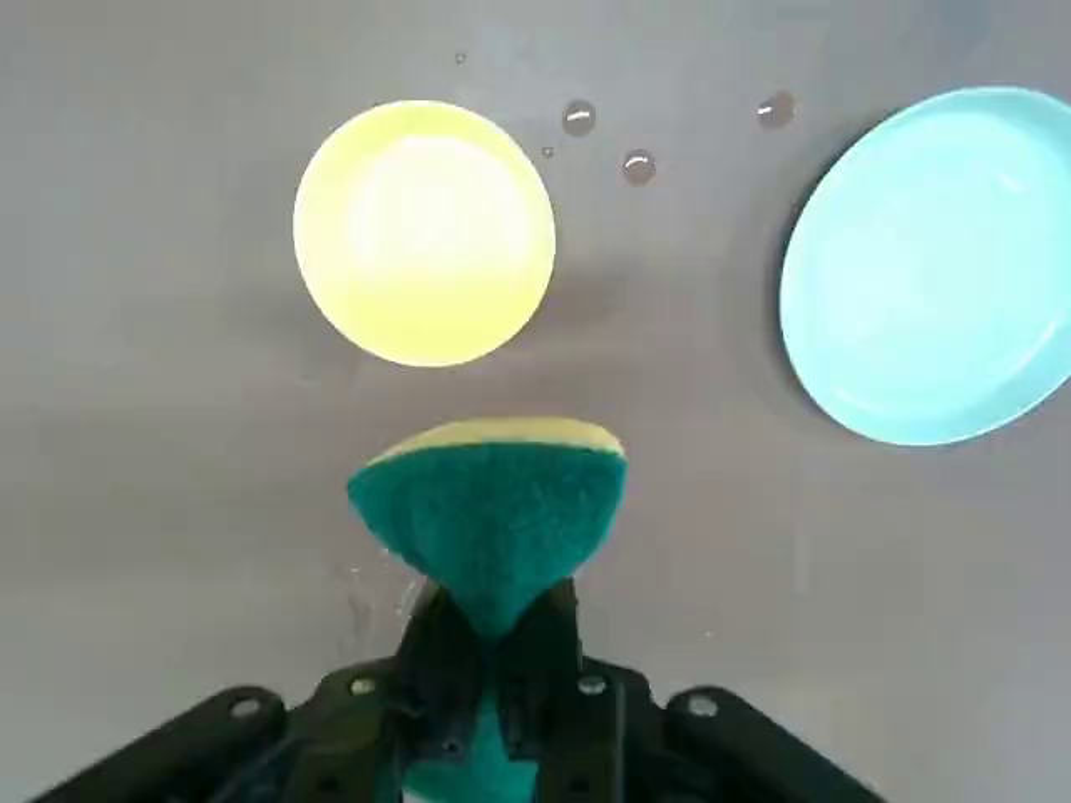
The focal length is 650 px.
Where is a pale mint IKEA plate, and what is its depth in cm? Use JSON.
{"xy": [927, 276], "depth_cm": 35.1}
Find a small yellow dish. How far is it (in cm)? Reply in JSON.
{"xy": [425, 218], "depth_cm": 33.0}
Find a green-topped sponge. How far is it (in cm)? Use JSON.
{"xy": [496, 506], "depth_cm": 12.7}
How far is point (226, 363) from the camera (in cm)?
35.6
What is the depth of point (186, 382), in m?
0.359
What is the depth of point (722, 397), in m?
0.372
